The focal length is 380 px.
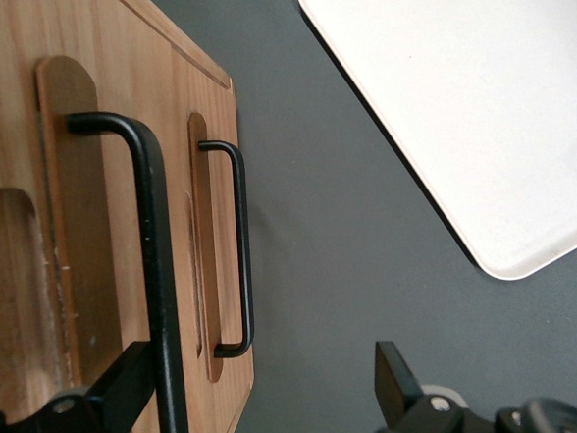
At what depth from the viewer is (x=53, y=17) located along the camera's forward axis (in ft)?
0.451

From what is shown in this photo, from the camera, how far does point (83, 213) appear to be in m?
0.142

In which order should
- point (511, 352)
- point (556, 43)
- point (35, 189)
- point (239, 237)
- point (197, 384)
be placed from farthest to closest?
point (511, 352) → point (556, 43) → point (239, 237) → point (197, 384) → point (35, 189)

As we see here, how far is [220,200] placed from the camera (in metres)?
0.325

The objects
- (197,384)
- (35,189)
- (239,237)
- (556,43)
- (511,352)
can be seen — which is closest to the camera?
(35,189)

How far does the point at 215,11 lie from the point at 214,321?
12.53 inches

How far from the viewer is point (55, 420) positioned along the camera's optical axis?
9.1 cm

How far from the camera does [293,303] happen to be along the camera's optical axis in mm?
426

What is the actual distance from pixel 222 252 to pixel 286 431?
263 millimetres

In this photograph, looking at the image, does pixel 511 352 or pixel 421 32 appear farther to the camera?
pixel 511 352

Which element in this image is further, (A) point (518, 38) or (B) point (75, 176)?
(A) point (518, 38)

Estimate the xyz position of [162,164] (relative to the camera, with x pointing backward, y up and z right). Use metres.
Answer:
(-0.147, 0.020, -0.049)

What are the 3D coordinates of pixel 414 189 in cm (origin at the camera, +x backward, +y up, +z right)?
(-39.4, 2.9, 13.1)

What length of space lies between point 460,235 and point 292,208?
6.94 inches

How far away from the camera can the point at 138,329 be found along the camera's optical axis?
176mm

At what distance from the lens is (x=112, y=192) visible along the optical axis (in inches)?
6.36

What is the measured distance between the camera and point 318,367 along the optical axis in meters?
0.431

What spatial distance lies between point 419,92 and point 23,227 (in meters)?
0.363

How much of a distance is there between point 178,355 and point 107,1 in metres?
0.164

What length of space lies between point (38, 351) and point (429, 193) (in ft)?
1.172

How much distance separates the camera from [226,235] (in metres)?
0.334

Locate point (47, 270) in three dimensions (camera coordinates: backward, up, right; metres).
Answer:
(-0.128, -0.019, -0.083)

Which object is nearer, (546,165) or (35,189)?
(35,189)
